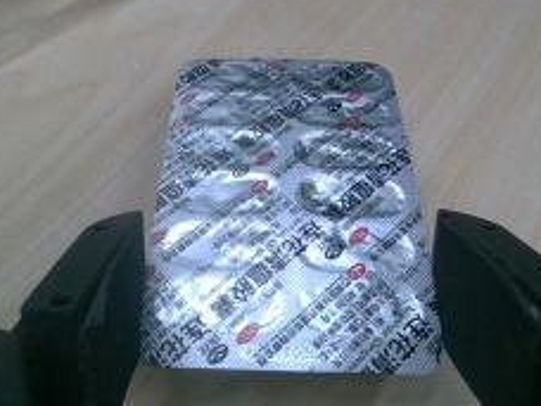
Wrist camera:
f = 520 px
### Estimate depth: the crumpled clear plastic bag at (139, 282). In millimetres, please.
crumpled clear plastic bag not found

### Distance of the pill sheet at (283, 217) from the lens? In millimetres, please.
99

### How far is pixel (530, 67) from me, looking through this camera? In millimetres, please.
182

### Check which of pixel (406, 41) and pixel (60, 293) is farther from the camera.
pixel (406, 41)

